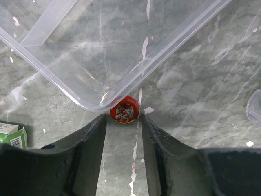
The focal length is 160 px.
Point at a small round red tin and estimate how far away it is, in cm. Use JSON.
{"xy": [124, 110], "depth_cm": 14.5}
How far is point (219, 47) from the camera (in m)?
0.127
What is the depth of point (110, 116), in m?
0.151
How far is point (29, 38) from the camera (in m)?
0.125
